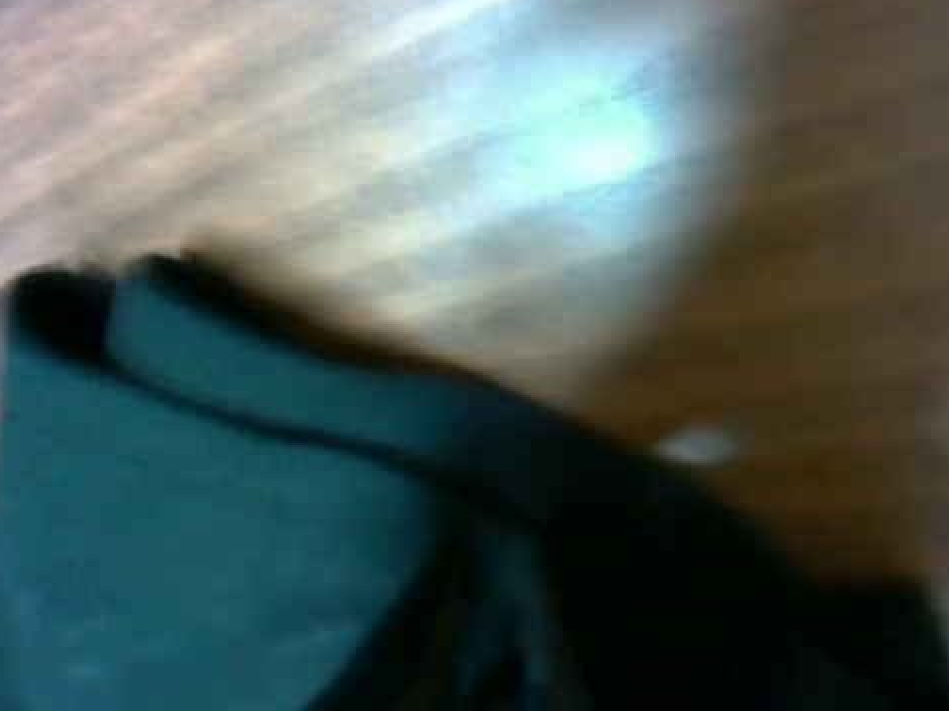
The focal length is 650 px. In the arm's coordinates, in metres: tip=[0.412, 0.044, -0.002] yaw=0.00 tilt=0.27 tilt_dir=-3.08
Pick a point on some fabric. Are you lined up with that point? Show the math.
Fabric: pixel (296, 532)
Spot straight below the gripper: (503, 556)
Error right in the image ~ -0.032 m
Error up in the image ~ 0.002 m
Image right, in the arm's axes = (cos(yaw), sin(yaw)) = (cos(0.00), sin(0.00)) = (1.000, 0.000)
Image up, in the arm's axes = (-sin(yaw), cos(yaw)) = (0.000, 1.000)
Move = error right * image right + error up * image up = -0.032 * (1.000, 0.000) + 0.002 * (0.000, 1.000) = (-0.032, 0.002) m
New position = tip + move = (0.412, 0.044) + (-0.032, 0.002) = (0.380, 0.046) m
Length of the move = sqrt((-0.032)**2 + 0.002**2) = 0.032 m
Lined up (within 0.02 m)? 0.032 >= 0.02, so no
